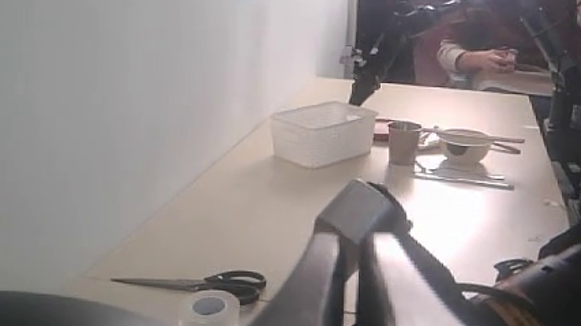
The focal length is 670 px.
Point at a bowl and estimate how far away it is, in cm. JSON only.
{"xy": [464, 146], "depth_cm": 122.9}
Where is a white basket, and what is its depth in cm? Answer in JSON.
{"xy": [337, 122], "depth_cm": 126.7}
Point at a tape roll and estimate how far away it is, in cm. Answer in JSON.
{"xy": [209, 313], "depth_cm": 73.5}
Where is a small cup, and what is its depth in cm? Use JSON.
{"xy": [404, 132], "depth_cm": 120.8}
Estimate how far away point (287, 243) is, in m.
0.891
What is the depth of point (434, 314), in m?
0.087
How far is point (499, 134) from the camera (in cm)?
137.9
